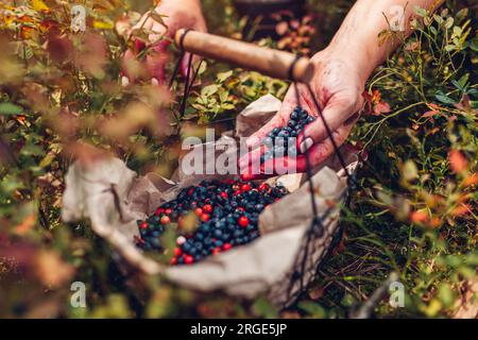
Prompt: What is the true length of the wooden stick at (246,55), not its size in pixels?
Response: 149 millimeters

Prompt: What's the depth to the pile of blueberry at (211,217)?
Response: 810 millimeters

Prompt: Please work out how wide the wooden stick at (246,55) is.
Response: 26 millimeters

